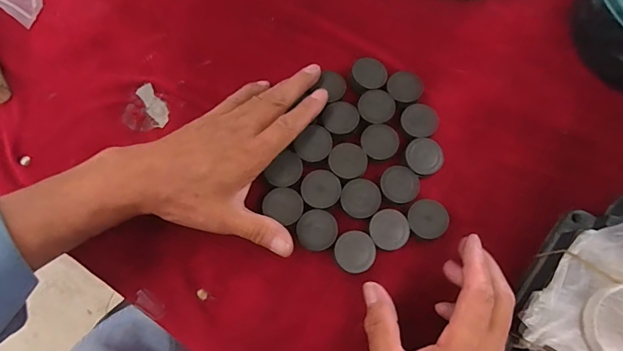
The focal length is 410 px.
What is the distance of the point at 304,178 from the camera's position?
34.4 centimetres

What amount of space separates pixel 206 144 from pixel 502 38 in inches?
11.92

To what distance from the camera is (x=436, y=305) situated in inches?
12.55

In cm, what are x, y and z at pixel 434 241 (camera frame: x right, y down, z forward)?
(10.0, 5.4, 33.2)

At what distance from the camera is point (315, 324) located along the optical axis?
31.5 centimetres

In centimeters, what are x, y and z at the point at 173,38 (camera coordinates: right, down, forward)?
(-13.6, -13.5, 40.3)

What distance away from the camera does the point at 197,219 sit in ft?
1.007

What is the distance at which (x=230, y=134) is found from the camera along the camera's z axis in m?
0.329

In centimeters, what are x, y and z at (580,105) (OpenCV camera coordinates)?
(25.2, -6.5, 38.3)

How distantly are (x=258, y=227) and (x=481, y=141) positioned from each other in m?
0.214

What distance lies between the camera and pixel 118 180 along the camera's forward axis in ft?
0.968

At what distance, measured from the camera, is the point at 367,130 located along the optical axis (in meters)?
0.360

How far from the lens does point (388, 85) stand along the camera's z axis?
37.5 centimetres

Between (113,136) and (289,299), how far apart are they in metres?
0.218

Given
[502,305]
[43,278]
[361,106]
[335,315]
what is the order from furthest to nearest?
[43,278] > [361,106] > [335,315] > [502,305]

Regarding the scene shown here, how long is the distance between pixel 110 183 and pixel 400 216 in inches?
8.78

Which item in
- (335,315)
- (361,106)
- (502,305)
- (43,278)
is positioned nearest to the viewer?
(502,305)

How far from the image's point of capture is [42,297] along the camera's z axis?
1.000m

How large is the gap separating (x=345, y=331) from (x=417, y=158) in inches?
6.02

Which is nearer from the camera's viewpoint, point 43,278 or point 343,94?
point 343,94

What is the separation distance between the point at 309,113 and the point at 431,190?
122 mm

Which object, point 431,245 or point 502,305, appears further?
point 431,245

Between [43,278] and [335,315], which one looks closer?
[335,315]
